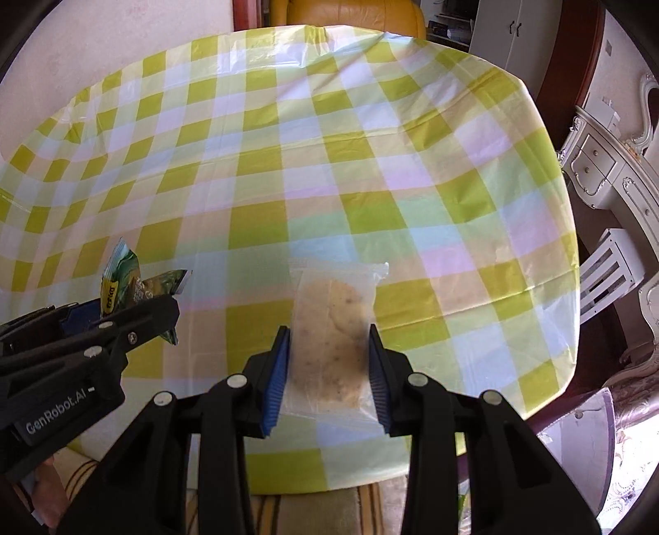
What depth would a depth sensor at the camera report for the yellow-and-white checked plastic cloth at <330, 173>, in millimeters?
=> 273
which of the pale speckled biscuit at <330, 329> and pixel <475, 166> does the camera see from farther away
=> pixel <475, 166>
Tell me how far into the scene pixel <497, 241> sits, measured from the camera. Measure in millimeters.
=> 222
When you look at this photo, can you tell me which of the two, pixel <387, 472> or pixel <219, 370>, is positioned farther away from the camera that took it?
=> pixel <219, 370>
